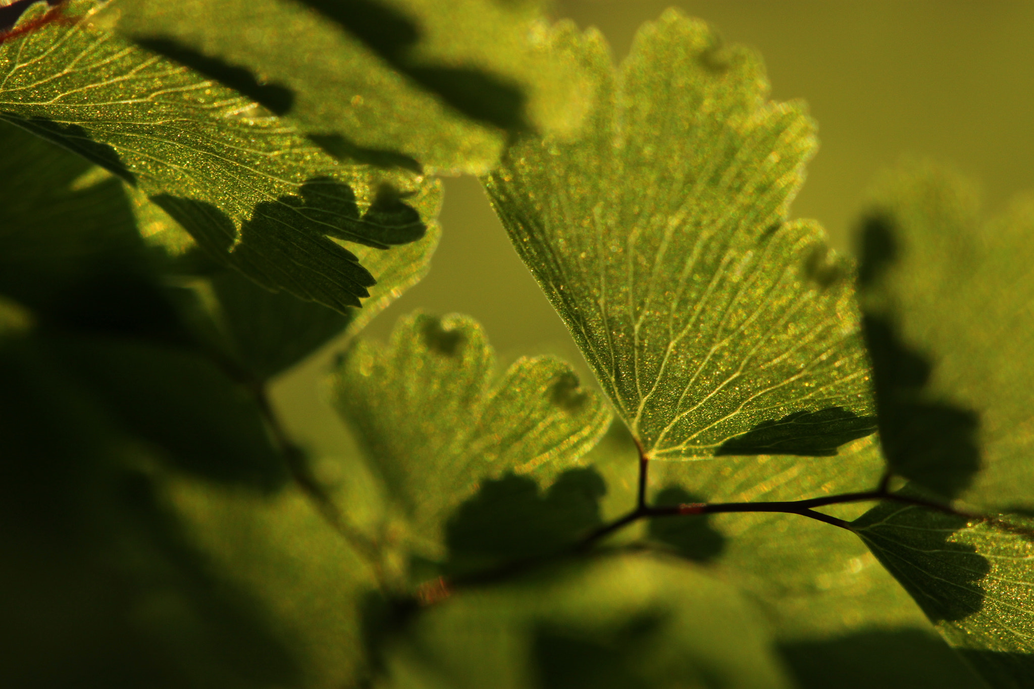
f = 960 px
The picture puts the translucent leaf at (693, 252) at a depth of 3.0 cm.
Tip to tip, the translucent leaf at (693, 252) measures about 1.4 cm.
